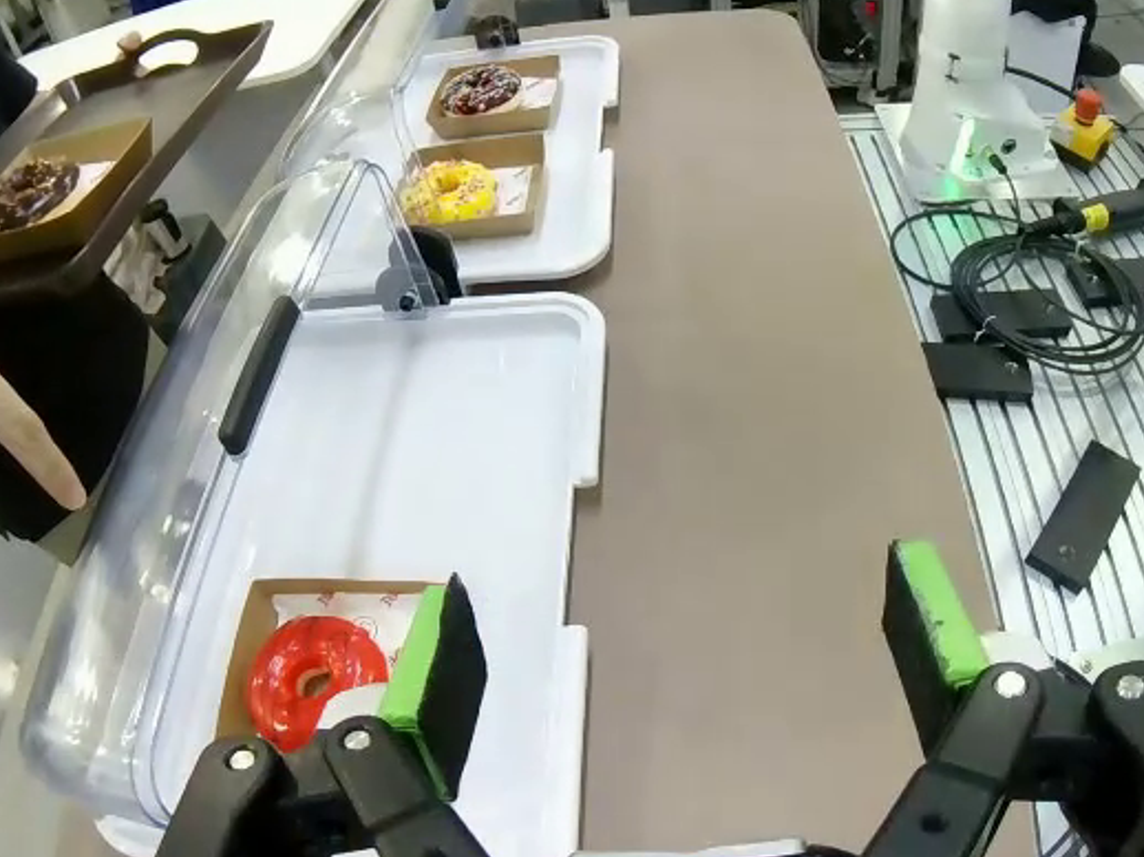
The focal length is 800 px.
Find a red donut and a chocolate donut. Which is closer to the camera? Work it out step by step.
Red donut: pixel (312, 659), depth ≈ 42.1 cm
Chocolate donut: pixel (480, 89), depth ≈ 85.8 cm
Depths: 42.1 < 85.8
Closer to the camera: red donut
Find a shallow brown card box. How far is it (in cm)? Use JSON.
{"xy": [509, 151], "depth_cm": 79.4}
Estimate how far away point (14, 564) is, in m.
1.545
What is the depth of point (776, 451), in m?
0.533
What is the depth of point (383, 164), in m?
0.548
